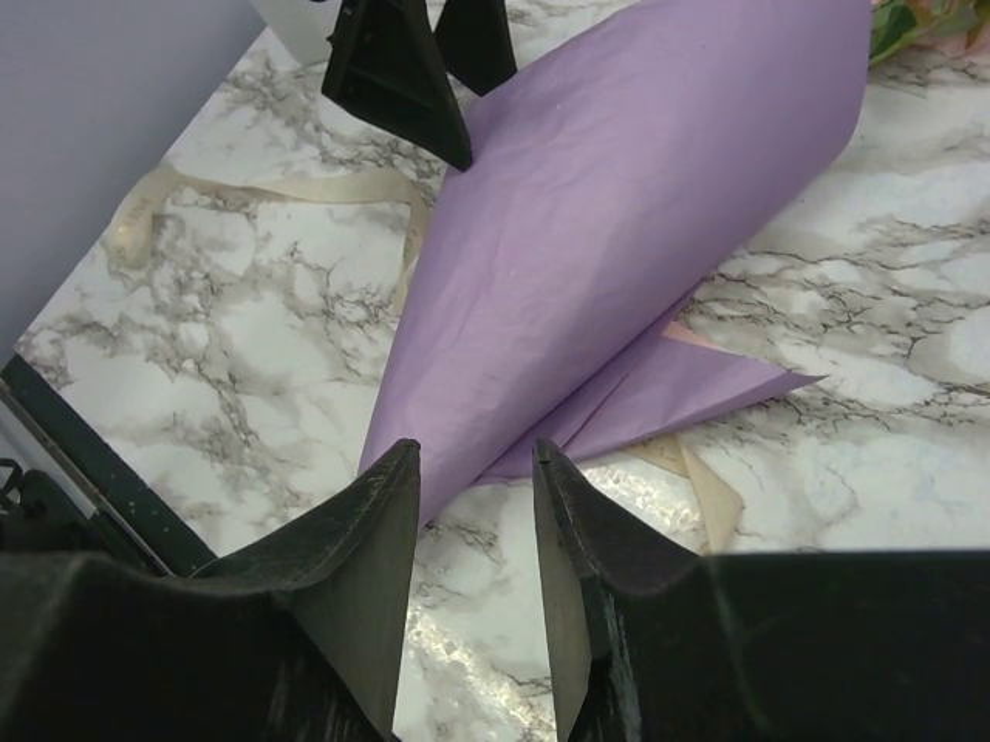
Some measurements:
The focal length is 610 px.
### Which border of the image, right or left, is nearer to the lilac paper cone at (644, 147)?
right

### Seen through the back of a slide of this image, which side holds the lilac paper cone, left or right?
left

